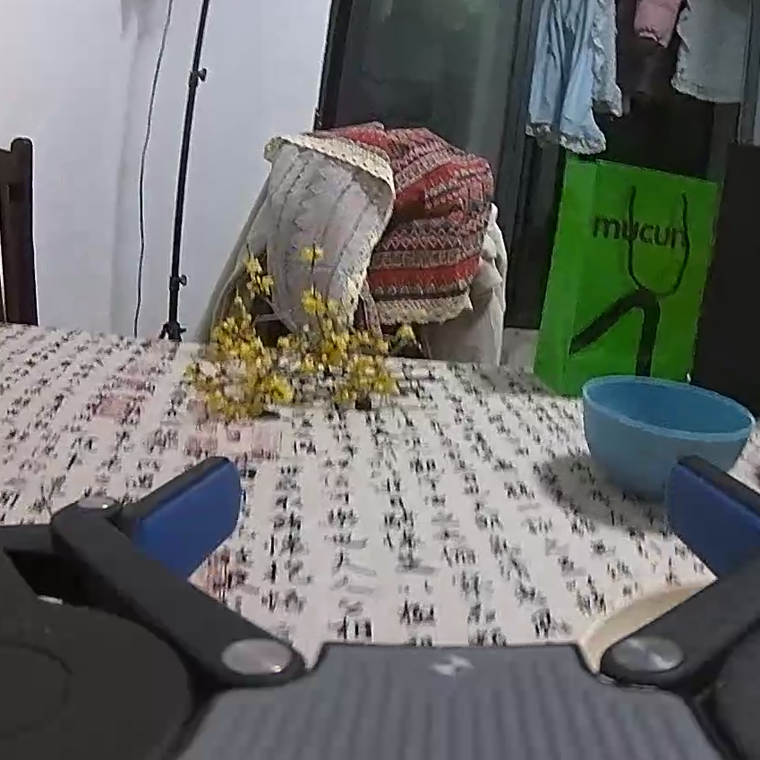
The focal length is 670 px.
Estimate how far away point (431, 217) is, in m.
1.313
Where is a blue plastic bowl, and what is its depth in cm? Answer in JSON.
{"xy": [637, 458], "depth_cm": 49.7}
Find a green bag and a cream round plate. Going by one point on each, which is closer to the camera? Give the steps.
Green bag: pixel (632, 232), depth: about 76.3 cm
Cream round plate: pixel (618, 619), depth: about 27.7 cm
Depths: 27.7 < 76.3
Closer: cream round plate
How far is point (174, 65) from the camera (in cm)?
174.6
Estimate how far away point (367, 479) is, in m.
0.510
